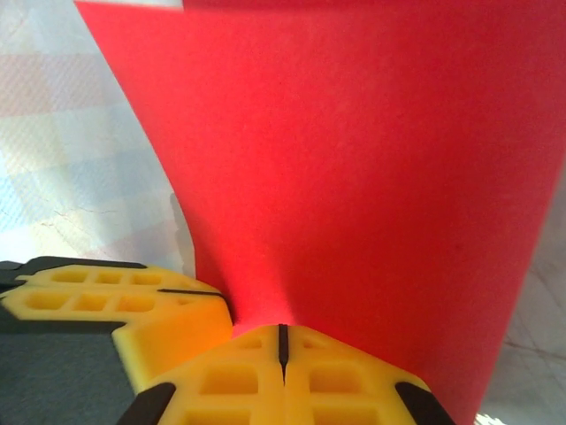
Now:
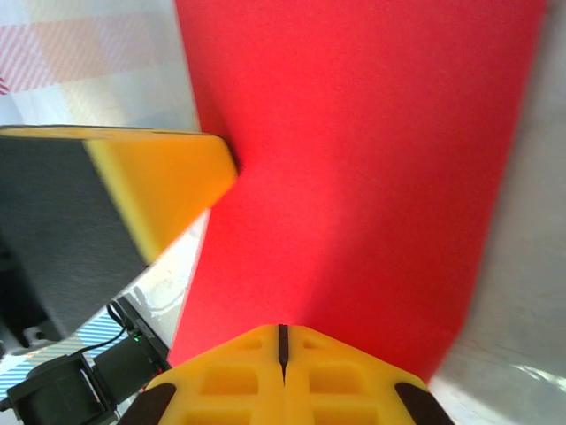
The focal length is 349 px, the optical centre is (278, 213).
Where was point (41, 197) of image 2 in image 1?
[60, 386]
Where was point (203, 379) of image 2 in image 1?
on the gripper
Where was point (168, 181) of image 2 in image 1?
[184, 356]
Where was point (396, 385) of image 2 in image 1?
on the gripper
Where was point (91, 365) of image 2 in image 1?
out of view
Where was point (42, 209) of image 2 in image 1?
[59, 397]
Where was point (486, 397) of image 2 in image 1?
out of view
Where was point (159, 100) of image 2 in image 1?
[156, 236]
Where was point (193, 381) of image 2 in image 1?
on the gripper
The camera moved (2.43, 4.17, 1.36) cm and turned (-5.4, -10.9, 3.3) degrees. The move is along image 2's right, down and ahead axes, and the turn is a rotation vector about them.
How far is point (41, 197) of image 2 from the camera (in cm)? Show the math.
In image 1: (60, 386)
Lens distortion: small
With the camera's turn undone = (60, 386) rotated by (5.4, 10.9, -3.3) degrees = (158, 343)
Shift in y = 343 - 197 = 146 px
Pixels from centre = 343 - 213 = 130 px
Depth = (focal length * move down - pixels from centre * move ahead) / shift = (349 * 4.17 - 130 * 1.36) / 146 = (1455.33 - 176.8) / 146 = 1278.53 / 146 = 8.8 cm
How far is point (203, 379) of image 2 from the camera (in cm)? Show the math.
In image 1: it moves with the camera, so can't triangulate
Depth by eye ~ 6.6 cm
